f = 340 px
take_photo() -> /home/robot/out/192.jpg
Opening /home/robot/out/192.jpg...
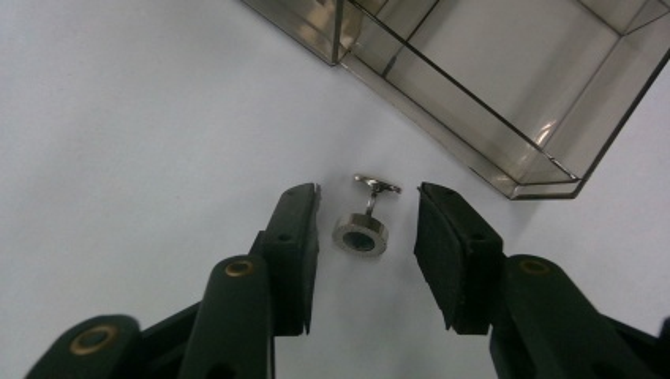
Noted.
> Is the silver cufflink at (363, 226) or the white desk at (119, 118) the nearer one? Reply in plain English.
The silver cufflink is closer.
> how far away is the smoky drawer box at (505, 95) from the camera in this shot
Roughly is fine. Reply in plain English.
Looks like 127 millimetres.
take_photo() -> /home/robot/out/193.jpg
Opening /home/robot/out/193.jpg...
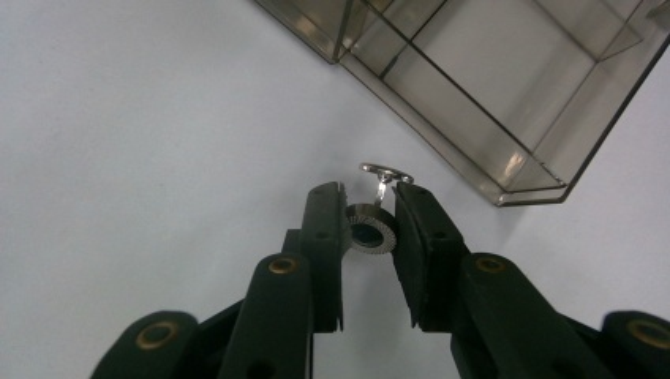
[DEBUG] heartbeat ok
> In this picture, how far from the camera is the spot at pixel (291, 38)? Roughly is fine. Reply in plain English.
It's roughly 124 millimetres from the lens.
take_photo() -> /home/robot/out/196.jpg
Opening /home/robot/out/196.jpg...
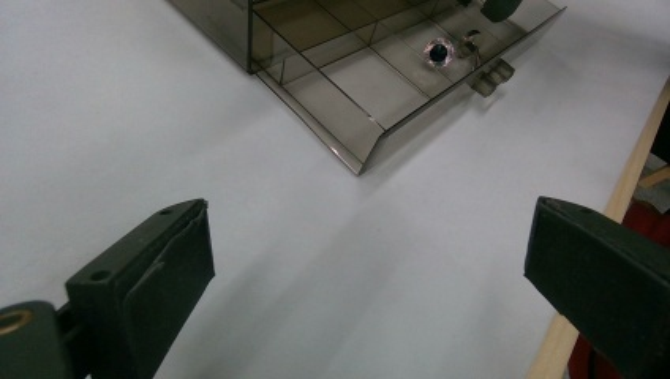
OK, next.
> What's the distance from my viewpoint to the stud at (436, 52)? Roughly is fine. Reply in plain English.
Around 220 millimetres.
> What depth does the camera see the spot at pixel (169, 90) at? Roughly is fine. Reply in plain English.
I'd say 165 millimetres.
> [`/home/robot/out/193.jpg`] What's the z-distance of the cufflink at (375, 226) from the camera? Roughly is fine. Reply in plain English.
I'd say 93 millimetres.
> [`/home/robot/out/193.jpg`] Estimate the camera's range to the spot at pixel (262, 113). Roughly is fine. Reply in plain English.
The camera is 119 millimetres from the spot at pixel (262, 113).
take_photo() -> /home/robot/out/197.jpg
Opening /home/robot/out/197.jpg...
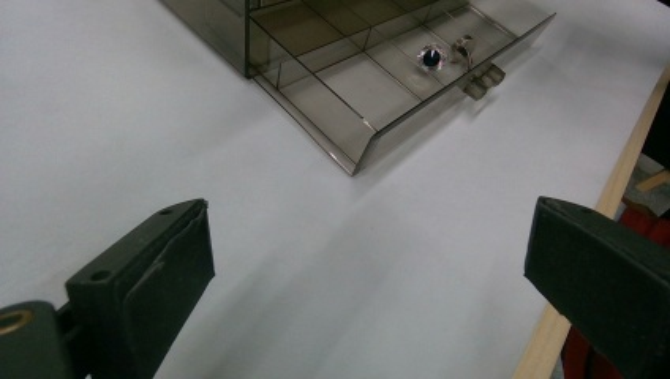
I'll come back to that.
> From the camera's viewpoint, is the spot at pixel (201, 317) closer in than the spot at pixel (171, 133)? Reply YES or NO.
YES.
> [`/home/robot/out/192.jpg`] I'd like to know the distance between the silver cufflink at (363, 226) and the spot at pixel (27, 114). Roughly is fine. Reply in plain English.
I'd say 122 millimetres.
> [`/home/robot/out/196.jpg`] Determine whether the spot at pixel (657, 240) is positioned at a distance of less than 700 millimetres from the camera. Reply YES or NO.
YES.
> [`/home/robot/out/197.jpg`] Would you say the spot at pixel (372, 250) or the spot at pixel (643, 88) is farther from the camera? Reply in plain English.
I'd go with the spot at pixel (643, 88).
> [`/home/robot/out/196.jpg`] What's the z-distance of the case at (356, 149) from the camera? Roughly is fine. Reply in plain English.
I'd say 162 millimetres.
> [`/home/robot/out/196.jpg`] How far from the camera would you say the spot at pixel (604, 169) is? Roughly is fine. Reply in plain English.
Roughly 209 millimetres from the viewpoint.
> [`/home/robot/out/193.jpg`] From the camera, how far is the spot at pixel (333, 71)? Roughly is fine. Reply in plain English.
Roughly 125 millimetres.
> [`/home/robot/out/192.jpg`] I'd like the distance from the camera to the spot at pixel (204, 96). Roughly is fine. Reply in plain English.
I'd estimate 121 millimetres.
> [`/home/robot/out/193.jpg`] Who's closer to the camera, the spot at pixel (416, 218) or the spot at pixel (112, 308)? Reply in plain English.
The closer one is the spot at pixel (416, 218).
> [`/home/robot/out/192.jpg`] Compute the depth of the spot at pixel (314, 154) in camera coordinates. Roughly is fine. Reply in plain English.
The spot at pixel (314, 154) sits about 122 millimetres away.
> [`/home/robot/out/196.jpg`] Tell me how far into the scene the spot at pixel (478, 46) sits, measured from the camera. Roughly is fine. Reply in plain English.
251 millimetres.
